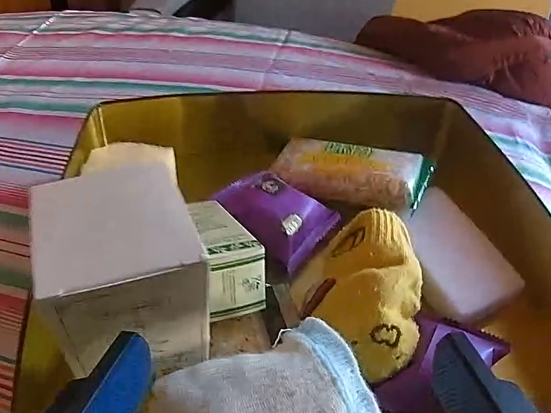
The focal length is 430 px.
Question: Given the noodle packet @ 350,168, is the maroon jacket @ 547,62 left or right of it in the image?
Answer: right

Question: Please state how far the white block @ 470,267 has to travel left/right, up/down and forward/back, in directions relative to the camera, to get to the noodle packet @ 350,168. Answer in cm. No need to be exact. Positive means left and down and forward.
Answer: +7, -6, +4

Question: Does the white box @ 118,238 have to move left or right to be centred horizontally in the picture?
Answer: right

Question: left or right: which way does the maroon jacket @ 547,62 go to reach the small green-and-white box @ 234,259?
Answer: left

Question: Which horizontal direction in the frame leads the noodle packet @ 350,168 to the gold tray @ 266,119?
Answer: left

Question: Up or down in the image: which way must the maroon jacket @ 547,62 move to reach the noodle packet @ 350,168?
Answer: down

